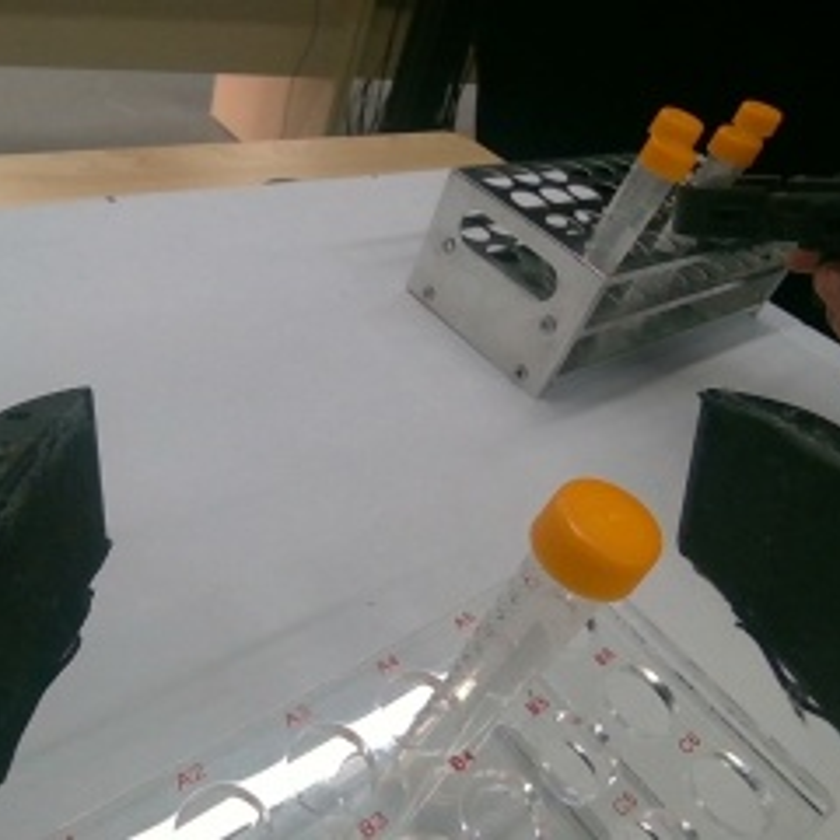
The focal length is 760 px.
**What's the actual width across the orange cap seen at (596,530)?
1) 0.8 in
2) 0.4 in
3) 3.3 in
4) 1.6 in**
1

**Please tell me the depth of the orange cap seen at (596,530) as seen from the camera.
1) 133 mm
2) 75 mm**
1

